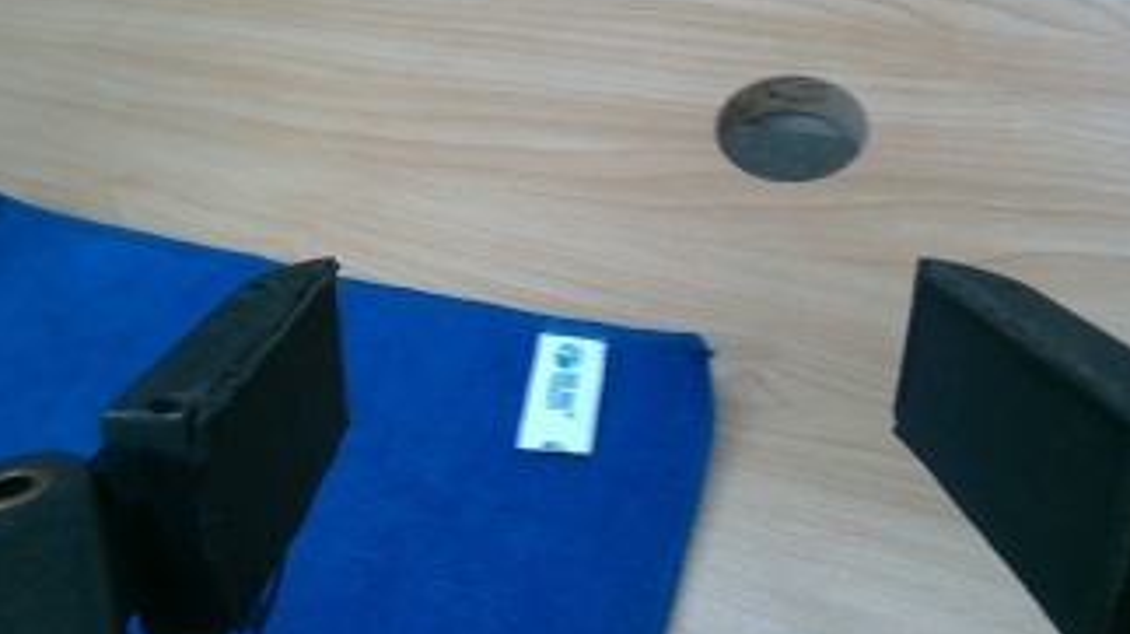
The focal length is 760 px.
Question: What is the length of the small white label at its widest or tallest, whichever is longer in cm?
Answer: Looks like 3.4 centimeters.

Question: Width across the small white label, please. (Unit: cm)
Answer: My estimate is 2.1 centimeters.

